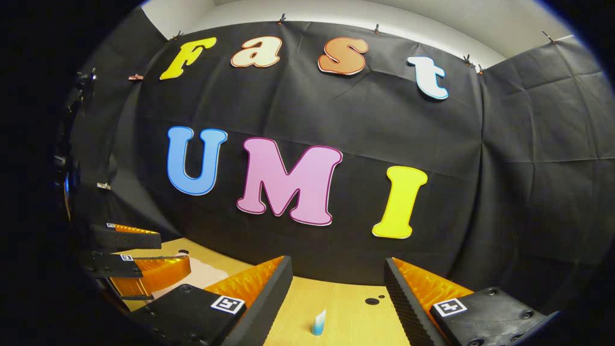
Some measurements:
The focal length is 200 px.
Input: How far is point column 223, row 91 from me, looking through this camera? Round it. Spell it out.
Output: eighty centimetres
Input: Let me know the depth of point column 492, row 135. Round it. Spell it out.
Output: sixty centimetres
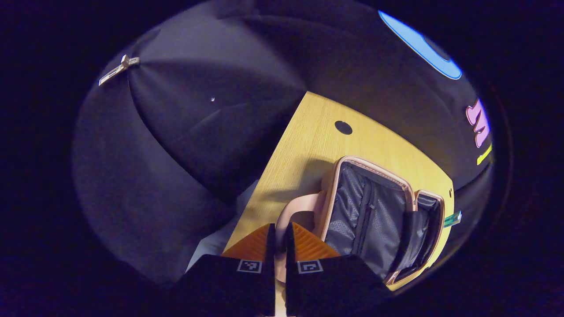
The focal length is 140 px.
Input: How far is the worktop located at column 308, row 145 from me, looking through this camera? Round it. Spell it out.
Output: thirty-one centimetres
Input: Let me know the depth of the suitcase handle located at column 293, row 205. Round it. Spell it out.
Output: seventeen centimetres
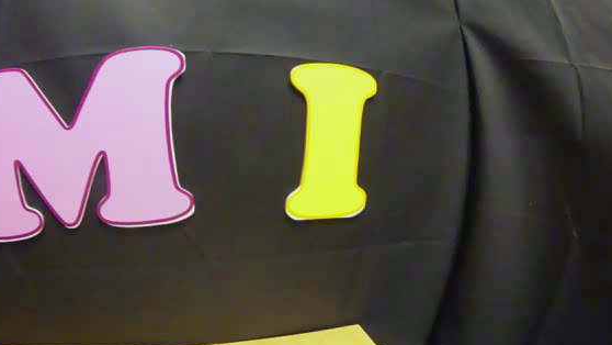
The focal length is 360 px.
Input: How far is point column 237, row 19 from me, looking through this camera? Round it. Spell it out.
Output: fifty-six centimetres
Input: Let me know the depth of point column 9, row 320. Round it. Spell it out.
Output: forty-three centimetres
